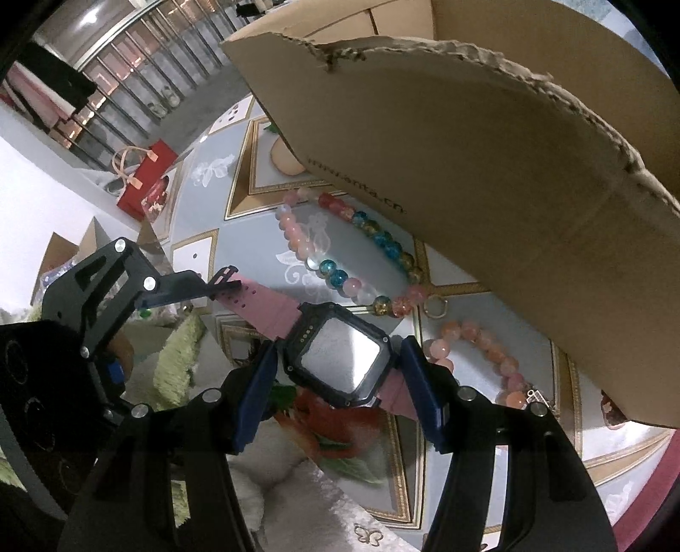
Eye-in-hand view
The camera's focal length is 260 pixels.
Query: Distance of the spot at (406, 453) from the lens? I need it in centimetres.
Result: roughly 10.8 centimetres
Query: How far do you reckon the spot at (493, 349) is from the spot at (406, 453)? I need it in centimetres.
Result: roughly 6.9 centimetres
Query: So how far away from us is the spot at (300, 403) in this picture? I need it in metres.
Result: roughly 0.131 metres
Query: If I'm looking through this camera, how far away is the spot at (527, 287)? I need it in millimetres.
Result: roughly 86 millimetres
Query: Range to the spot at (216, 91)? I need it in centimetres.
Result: roughly 140.5 centimetres
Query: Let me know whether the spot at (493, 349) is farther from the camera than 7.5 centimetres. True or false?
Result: true
